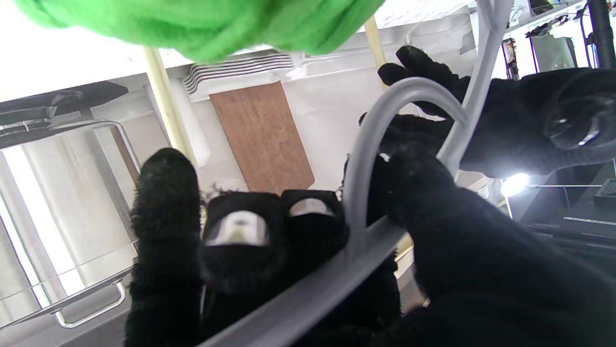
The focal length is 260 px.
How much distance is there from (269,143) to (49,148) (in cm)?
34.8

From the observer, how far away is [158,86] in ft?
0.732

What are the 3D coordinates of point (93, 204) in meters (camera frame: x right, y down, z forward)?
(-0.327, 0.047, 0.389)

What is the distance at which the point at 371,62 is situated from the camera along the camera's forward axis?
76.4 centimetres

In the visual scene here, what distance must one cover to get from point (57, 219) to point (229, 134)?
0.952 ft

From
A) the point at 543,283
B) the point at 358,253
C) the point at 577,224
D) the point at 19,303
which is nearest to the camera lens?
the point at 543,283

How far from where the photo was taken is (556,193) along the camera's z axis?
12.477 feet

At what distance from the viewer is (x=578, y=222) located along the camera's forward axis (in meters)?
3.225

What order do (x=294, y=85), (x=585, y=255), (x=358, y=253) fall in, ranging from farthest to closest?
(x=585, y=255), (x=294, y=85), (x=358, y=253)

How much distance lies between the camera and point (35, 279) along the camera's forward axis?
349 mm

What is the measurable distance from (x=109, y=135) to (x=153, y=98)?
0.294 feet

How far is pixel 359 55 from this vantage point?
732mm

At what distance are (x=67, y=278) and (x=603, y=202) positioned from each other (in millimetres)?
4751

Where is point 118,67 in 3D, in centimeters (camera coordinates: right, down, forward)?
(-26.5, -14.8, 36.2)

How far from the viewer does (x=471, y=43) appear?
104.0 cm

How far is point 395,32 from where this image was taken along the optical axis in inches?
32.07

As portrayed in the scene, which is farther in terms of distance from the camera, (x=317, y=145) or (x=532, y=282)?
(x=317, y=145)

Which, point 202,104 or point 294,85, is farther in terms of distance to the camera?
point 294,85

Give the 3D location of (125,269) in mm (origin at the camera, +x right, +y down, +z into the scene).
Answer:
(-281, 148, 392)

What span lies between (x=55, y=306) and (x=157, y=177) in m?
0.460

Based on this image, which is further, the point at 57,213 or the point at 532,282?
the point at 57,213

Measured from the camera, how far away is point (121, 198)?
0.406 metres

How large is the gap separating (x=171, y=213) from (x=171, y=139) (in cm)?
17.9
